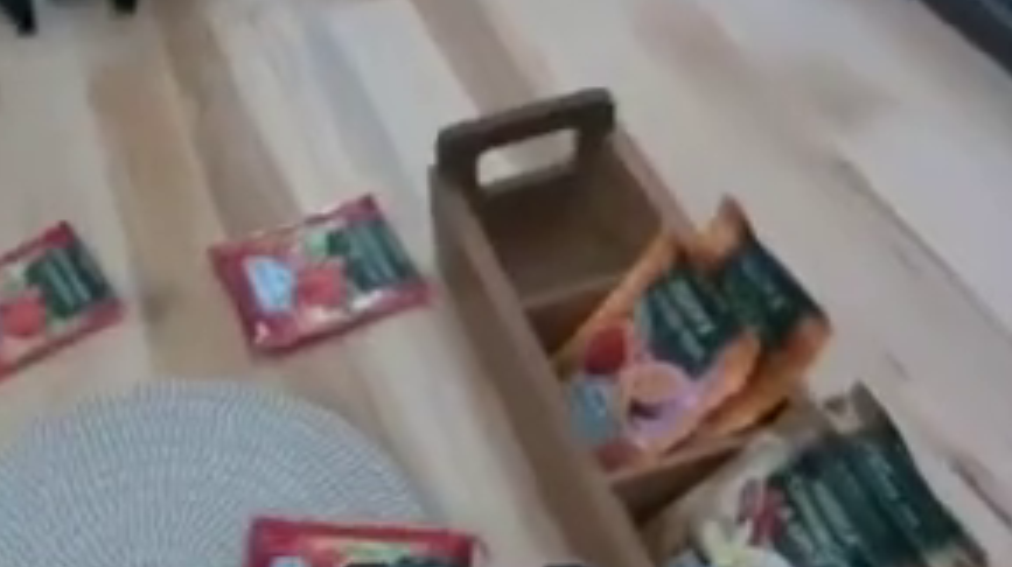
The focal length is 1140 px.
After a quarter turn counterclockwise, is the red tea sachet @ (29, 299) above or below the red strawberry sachet @ (320, 274)? below
The arm must reach the red tea sachet @ (29, 299), starting from the red strawberry sachet @ (320, 274); which direction across the image is that, left or right? left
